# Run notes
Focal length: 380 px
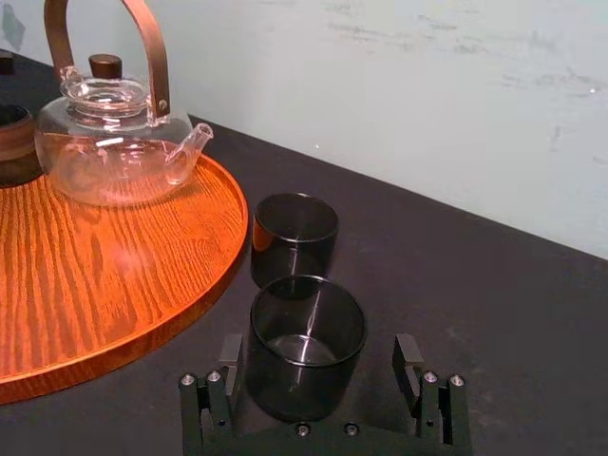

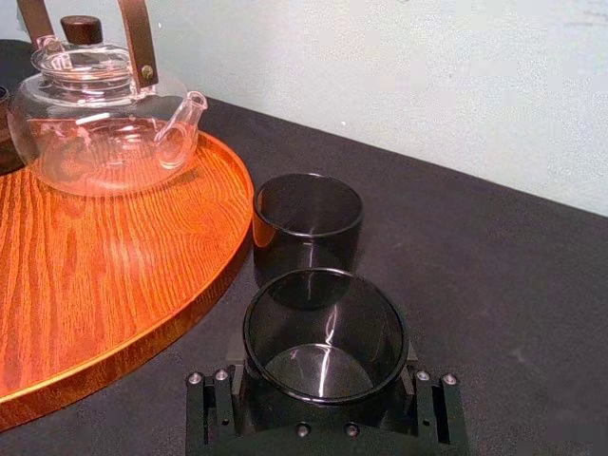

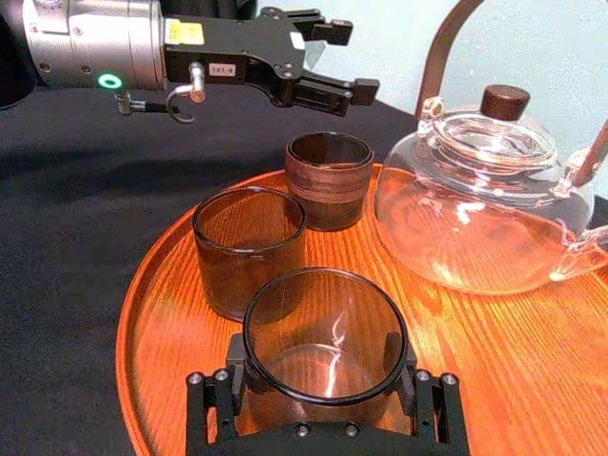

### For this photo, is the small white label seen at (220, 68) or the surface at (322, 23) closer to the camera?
The small white label seen at (220, 68)

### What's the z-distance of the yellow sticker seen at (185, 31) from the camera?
262 mm

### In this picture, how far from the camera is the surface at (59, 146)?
427 mm

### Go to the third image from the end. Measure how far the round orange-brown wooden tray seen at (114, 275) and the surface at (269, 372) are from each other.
161 mm

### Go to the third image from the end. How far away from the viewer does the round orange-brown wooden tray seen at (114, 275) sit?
286 mm

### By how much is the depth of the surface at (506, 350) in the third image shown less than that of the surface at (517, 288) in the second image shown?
35 mm

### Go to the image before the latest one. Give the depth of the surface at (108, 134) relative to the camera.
273 mm

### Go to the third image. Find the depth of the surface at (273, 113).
531 mm

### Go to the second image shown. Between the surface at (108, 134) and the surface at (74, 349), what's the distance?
156 mm

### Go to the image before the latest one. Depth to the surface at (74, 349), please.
196 mm

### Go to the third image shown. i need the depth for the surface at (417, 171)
250 mm

